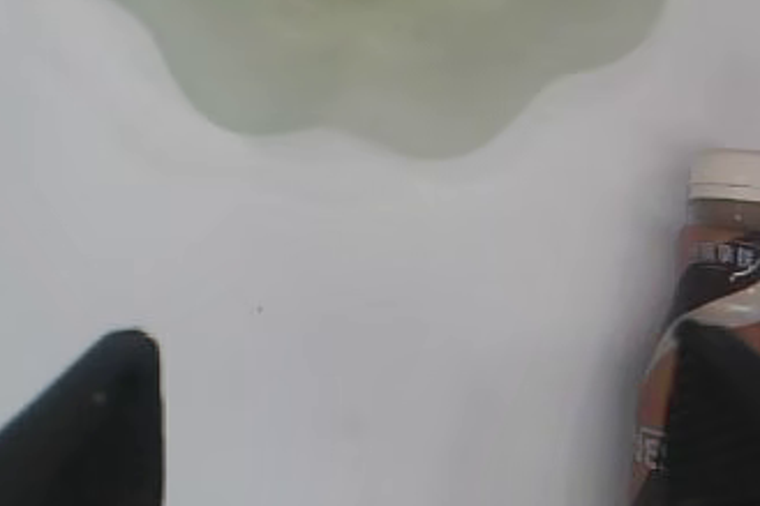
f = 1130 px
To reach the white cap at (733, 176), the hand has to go right.
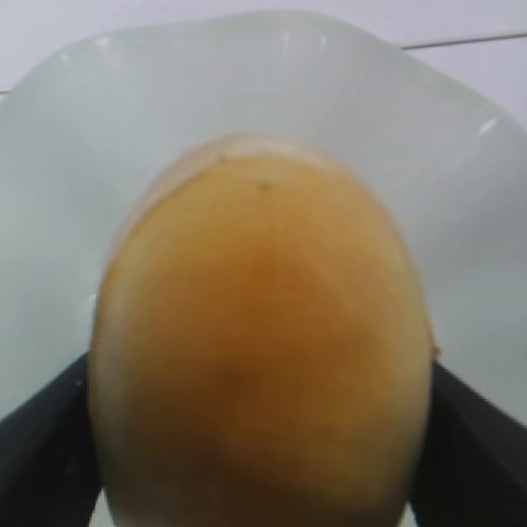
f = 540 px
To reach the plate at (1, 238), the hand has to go left.
